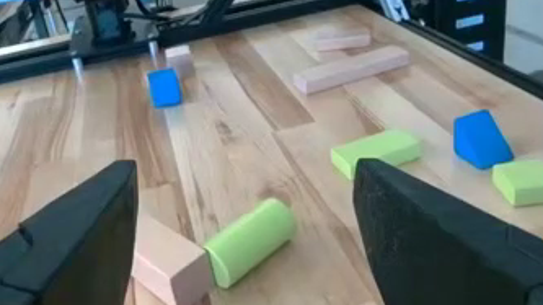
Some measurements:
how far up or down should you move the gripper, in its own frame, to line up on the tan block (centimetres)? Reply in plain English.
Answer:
Go 14.1cm down.
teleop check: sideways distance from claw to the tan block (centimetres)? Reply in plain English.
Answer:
Roughly 3.2cm left for the tan block.
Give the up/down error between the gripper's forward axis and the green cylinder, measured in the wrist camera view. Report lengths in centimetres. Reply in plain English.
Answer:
Move 13.8cm down.
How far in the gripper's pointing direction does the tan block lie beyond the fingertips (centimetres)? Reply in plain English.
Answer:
15.8cm more.
